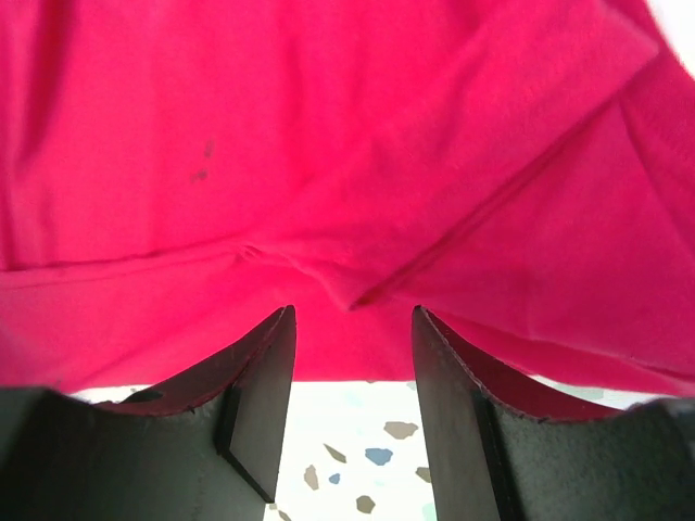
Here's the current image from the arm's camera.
### Work out how far the spot at pixel <164, 109> is from the camera's viewpoint. Answer in a sentence.
Along the camera's viewing axis, the spot at pixel <164, 109> is 0.243 m out.

### What distance is the spot at pixel <215, 256> from the camera at? Answer in a sentence.
Measured from the camera, the spot at pixel <215, 256> is 0.260 m away.

### Tell me the distance from the camera to the spot at pixel <354, 251>. Answer in a sentence.
The distance between the camera and the spot at pixel <354, 251> comes out to 0.217 m.

